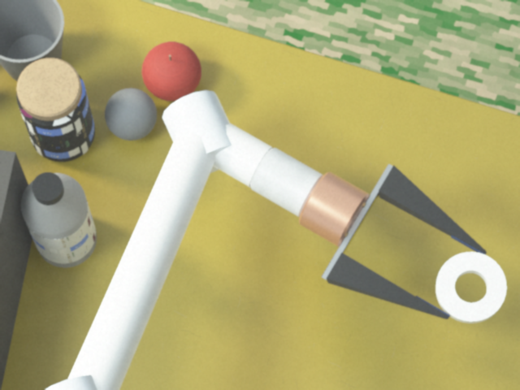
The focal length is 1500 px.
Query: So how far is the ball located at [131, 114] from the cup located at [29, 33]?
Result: about 0.6 ft
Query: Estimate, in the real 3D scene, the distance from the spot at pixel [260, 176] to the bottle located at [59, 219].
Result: about 0.7 ft
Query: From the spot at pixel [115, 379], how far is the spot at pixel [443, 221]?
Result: about 1.2 ft
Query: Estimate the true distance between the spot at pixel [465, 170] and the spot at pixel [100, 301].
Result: about 1.4 ft
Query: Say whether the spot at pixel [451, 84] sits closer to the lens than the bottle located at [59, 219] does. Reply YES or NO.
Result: NO
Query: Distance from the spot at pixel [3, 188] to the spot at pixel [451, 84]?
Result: about 4.3 ft
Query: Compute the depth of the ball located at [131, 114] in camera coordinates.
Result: about 5.3 ft
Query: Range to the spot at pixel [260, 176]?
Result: about 4.8 ft
